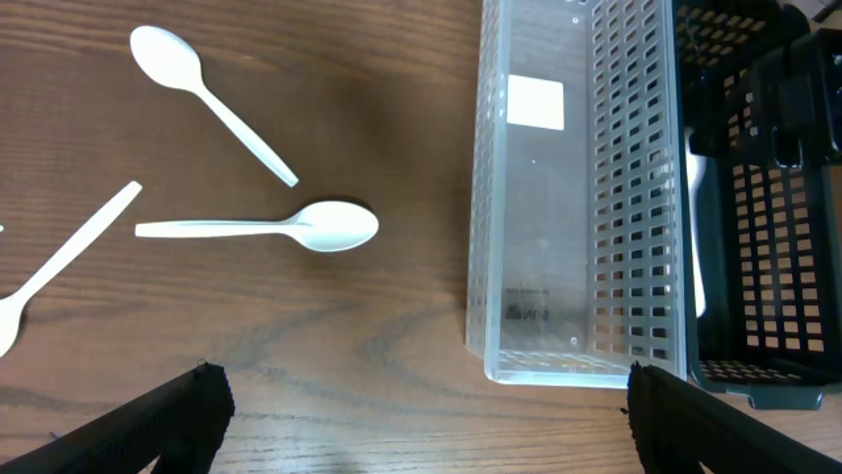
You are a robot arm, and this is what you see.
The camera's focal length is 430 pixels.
If the white perforated container at pixel [576, 278] were pushed sideways toward the image's middle, would it go right or left?
1. left
2. right
1
A card covers exactly one half of the image, right or left. Which half must it be if the part of the white perforated container at pixel [576, 278] is hidden?
1. left
2. right
2
